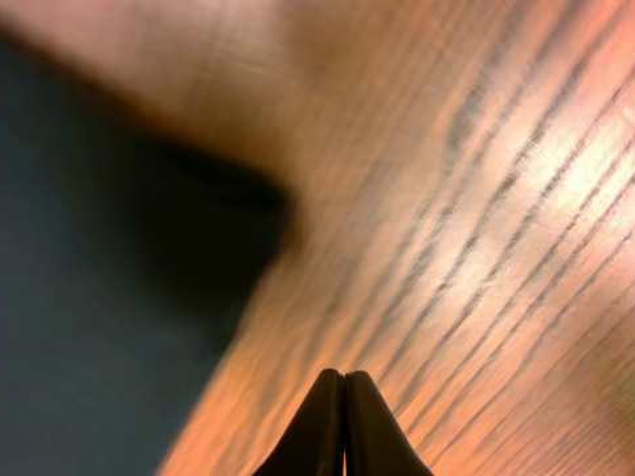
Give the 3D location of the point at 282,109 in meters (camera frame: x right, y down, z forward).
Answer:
(-0.008, -0.030, 0.099)

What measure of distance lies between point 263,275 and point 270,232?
1.4 centimetres

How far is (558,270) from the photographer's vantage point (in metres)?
0.120

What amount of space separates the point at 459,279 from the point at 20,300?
4.87 inches

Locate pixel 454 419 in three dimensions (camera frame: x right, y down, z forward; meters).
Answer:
(0.049, 0.064, 0.149)

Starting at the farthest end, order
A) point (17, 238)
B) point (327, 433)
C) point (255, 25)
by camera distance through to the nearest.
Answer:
point (17, 238) > point (255, 25) > point (327, 433)

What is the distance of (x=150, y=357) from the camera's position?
134mm

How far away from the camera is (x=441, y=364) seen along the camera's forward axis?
0.136m

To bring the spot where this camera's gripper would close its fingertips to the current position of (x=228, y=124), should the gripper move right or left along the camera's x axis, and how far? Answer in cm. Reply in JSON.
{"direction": "left", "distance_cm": 2.6}

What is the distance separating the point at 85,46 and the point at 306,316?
85mm

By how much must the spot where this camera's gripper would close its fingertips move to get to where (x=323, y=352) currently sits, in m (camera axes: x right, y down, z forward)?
(-0.003, 0.001, 0.039)

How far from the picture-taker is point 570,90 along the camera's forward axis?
96 mm

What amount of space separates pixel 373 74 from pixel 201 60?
0.038m

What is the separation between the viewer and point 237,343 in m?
0.131

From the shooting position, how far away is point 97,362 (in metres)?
0.135

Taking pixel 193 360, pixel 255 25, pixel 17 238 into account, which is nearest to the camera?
pixel 255 25

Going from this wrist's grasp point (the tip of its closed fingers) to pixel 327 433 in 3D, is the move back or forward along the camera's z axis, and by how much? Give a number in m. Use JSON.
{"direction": "back", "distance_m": 0.030}

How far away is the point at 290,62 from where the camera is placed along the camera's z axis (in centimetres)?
9.4

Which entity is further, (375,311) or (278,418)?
(278,418)

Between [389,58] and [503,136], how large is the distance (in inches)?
1.33

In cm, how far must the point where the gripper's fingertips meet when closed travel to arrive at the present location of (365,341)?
3.8

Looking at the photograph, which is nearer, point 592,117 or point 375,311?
point 592,117

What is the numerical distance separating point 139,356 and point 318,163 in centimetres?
8.2

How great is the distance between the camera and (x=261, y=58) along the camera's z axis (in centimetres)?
9.4

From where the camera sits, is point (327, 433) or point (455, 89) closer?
point (327, 433)

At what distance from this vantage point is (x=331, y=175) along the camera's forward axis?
0.349 ft

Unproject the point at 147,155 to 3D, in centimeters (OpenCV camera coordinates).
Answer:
(-4.0, -2.0, 10.4)
